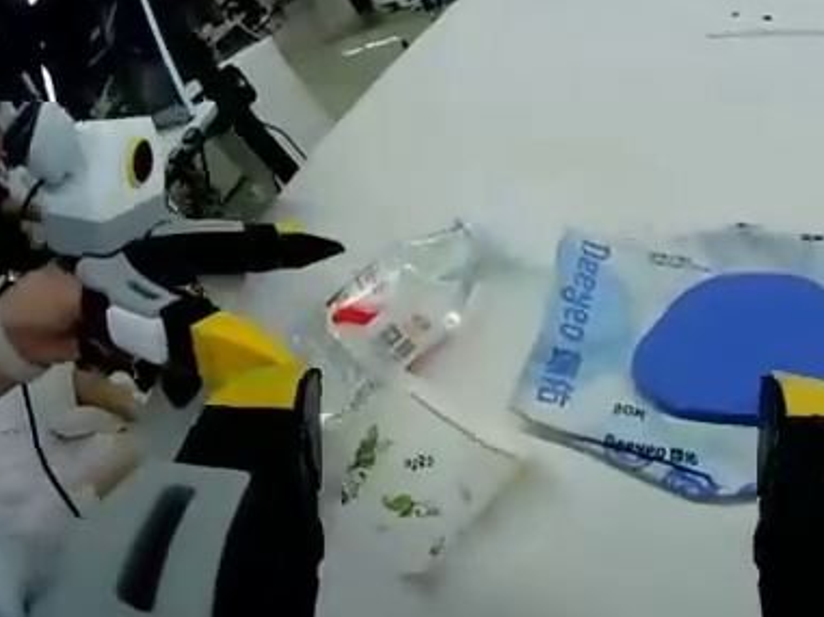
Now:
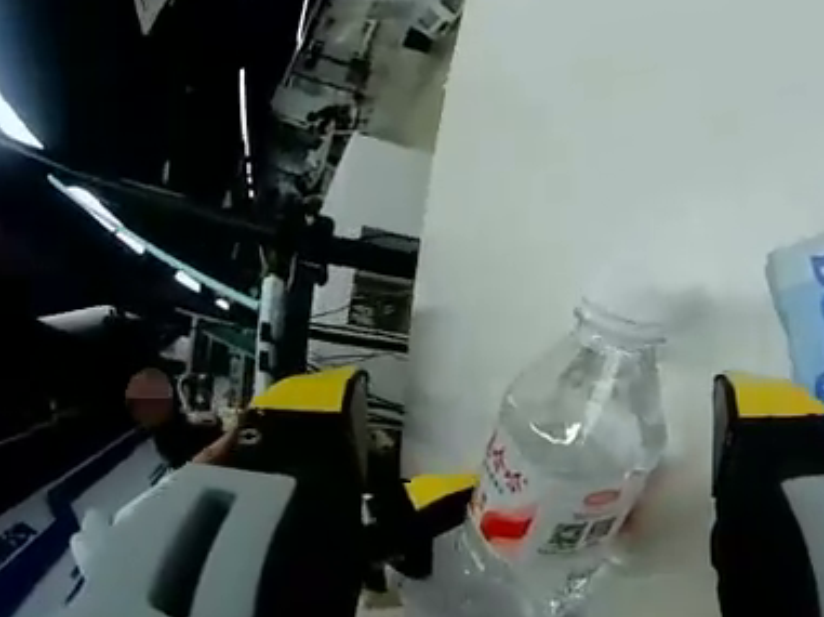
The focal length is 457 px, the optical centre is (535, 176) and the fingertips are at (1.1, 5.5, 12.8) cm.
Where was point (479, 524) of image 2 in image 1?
[332, 315]
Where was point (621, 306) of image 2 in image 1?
[484, 225]
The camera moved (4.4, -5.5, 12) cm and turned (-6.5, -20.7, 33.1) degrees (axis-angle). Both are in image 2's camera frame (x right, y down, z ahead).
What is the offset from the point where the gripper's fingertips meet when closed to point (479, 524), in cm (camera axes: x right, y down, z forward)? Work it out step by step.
In image 1: (332, 315)
Lens distortion: too large to triangulate
Depth by eye ≈ 13.3 cm
Right of the camera ≈ -2.1 cm
Down from the camera ≈ 13.0 cm
Offset = (right, down, depth) − fingertips = (-2.1, 13.0, 13.3) − (1.1, 5.5, 12.8) = (-3.2, 7.5, 0.5) cm
Is that point where the fingertips would close? no
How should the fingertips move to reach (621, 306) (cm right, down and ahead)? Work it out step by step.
In image 1: (484, 225)
Lens distortion: small
Corrected for the turn = (484, 225) rotated by (6.5, 20.7, -33.1) degrees = (664, 149)
Parallax in y = 149 − 306 = -157 px
Pixels from centre = 149 − 176 = -27 px
Depth = (focal length × move down − pixels from centre × move ahead) / parallax = (457 × (-5.5) − (-27) × 12) / (-157) = (-2513.5 − (-324)) / (-157) = -2189.5 / (-157) = 13.9 cm
Right of the camera ≈ 2.7 cm
Down from the camera ≈ 4.1 cm
Offset = (right, down, depth) − fingertips = (2.7, 4.1, 13.9) − (1.1, 5.5, 12.8) = (1.6, -1.4, 1.1) cm
Is that point where the fingertips would close? maybe
